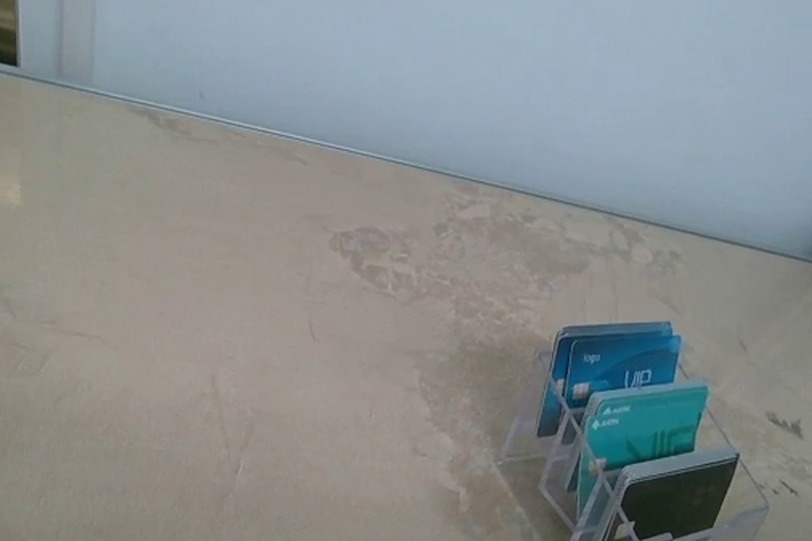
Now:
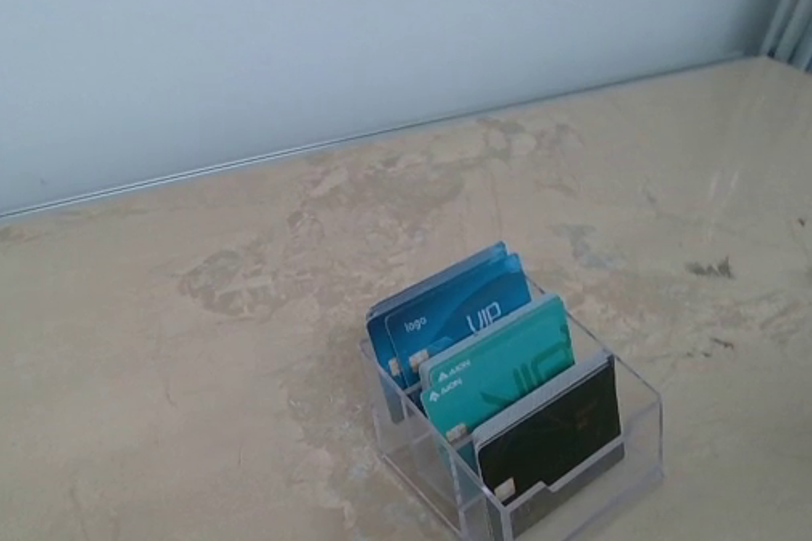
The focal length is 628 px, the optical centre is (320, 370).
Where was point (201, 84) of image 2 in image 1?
[384, 76]
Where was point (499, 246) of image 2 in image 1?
[668, 324]
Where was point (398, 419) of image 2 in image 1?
[546, 433]
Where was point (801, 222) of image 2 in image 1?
out of view
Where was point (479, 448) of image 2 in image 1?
[628, 483]
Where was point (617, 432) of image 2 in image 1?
[712, 523]
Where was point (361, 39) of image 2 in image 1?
[534, 103]
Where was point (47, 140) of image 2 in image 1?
[227, 60]
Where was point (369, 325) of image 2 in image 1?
[560, 341]
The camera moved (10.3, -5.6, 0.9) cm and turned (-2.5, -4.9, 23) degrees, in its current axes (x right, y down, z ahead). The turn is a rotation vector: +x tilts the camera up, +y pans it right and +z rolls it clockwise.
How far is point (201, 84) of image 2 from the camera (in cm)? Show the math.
In image 1: (384, 76)
Lens distortion: small
Without the rotation = (384, 76) rotated by (2.5, 4.9, -23) degrees = (310, 29)
Disparity in x = 310 − 201 = 109 px
Pixels from centre = 310 − 320 = -10 px
Depth = (focal length × move right − pixels from centre × move ahead) / disparity = (628 × 10.3 − (-10) × 0.9) / 109 = (6468.4 − (-9)) / 109 = 6477.4 / 109 = 59.4 cm
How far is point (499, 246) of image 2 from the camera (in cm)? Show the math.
In image 1: (668, 324)
Lens distortion: small
Without the rotation = (668, 324) rotated by (2.5, 4.9, -23) degrees = (689, 142)
Disparity in x = 689 − 499 = 190 px
Pixels from centre = 689 − 320 = 369 px
Depth = (focal length × move right − pixels from centre × move ahead) / disparity = (628 × 10.3 − 369 × 0.9) / 190 = (6468.4 − 332.1) / 190 = 6136.3 / 190 = 32.3 cm
